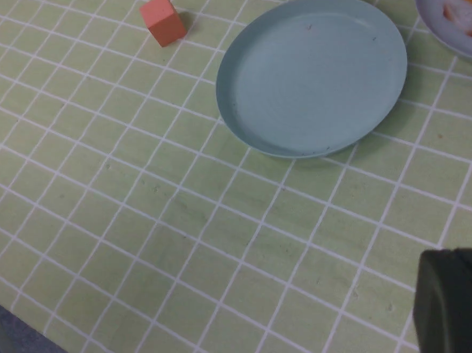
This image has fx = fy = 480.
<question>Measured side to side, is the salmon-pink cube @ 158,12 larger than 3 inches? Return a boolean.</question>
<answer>False</answer>
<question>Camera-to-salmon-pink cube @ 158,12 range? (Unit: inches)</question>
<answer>Roughly 21.2 inches.</answer>
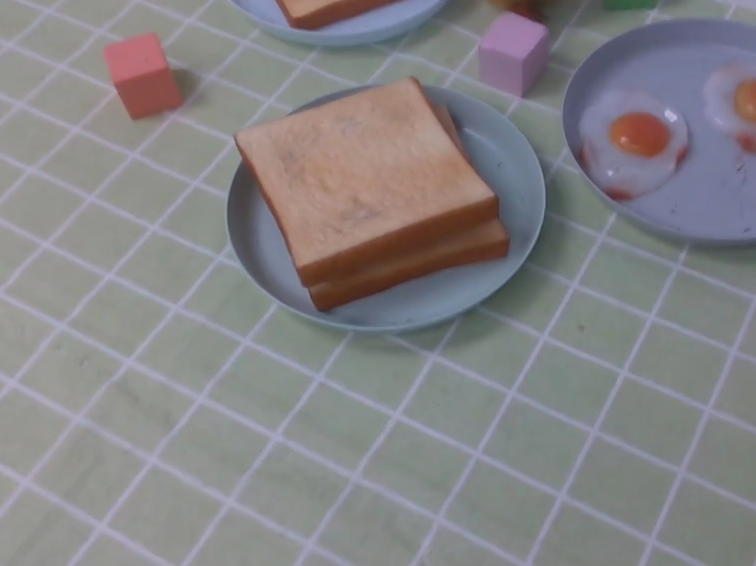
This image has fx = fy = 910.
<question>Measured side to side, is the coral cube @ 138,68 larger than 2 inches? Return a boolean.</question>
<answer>False</answer>
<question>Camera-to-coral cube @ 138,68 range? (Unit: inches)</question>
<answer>Roughly 22.5 inches.</answer>
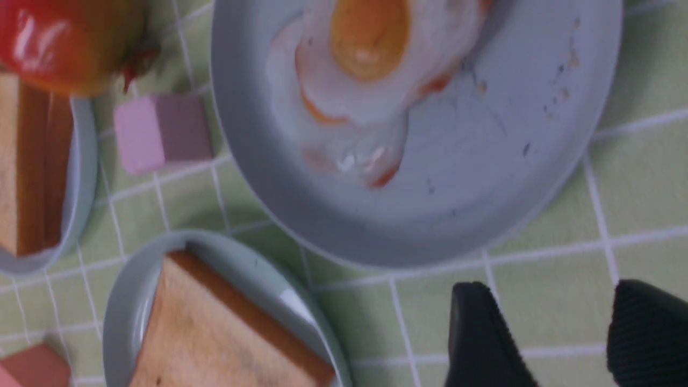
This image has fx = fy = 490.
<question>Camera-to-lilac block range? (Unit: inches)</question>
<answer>Roughly 10.3 inches.</answer>
